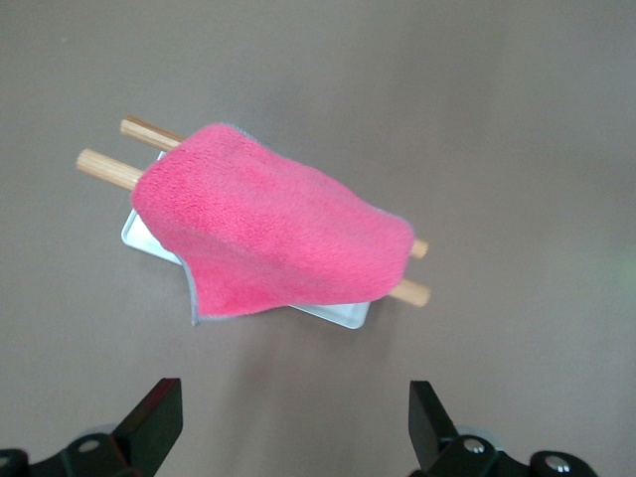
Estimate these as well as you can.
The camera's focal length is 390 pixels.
Euclidean distance point column 308, row 15 to the cloth at column 267, row 234	305 millimetres
depth of point column 308, row 15	419 millimetres
depth of the cloth at column 267, row 234	237 millimetres
which farther point column 468, row 252 vs point column 252, row 323	Point column 468, row 252
measured distance point column 252, row 323 to point column 468, row 252	239 millimetres
distance from camera to point column 433, row 382	386 millimetres
depth of point column 184, row 226	239 millimetres
